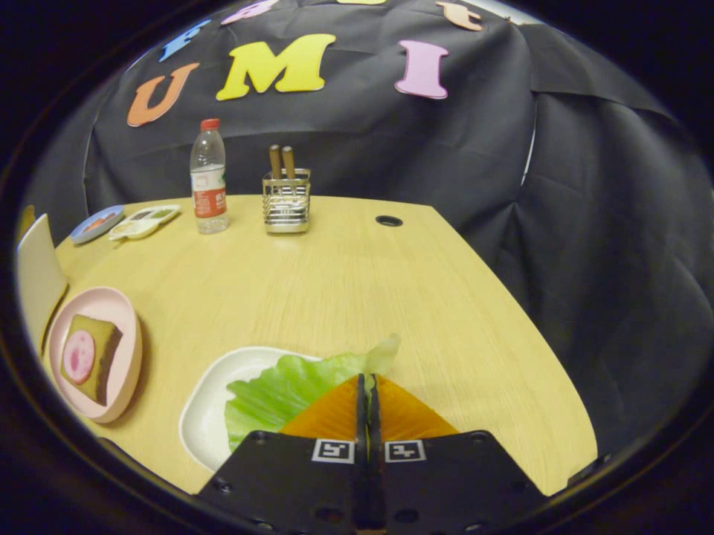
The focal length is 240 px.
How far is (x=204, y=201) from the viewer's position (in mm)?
339

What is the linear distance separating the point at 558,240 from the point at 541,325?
0.305m

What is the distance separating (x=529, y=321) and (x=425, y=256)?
0.701 ft

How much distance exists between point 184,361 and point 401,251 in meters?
0.364

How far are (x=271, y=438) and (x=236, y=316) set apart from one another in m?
0.188

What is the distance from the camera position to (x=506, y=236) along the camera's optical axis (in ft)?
2.365

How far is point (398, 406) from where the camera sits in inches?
3.89

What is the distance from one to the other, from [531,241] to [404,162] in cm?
49.3

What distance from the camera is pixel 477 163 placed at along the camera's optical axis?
0.625 metres

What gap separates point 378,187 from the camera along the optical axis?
2.307 ft

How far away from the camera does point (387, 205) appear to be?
2.020 feet

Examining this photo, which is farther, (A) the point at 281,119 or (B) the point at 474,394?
(A) the point at 281,119

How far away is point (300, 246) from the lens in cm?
38.2

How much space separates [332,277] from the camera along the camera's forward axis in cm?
31.6

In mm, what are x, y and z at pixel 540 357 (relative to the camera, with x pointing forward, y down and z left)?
(210, 129, -225)

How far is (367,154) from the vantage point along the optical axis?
2.104ft

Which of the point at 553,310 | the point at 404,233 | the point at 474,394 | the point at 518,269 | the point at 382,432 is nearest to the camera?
the point at 382,432

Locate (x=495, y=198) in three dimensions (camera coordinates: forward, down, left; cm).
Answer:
(67.7, -27.4, -46.1)

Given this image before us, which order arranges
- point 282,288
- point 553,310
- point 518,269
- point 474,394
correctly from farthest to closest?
point 518,269 > point 553,310 > point 282,288 > point 474,394

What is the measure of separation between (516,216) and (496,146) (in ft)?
0.937

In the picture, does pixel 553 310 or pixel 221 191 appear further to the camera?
pixel 553 310

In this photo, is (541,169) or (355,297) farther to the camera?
(541,169)

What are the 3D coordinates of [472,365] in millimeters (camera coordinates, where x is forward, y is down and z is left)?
(200, 114, -114)
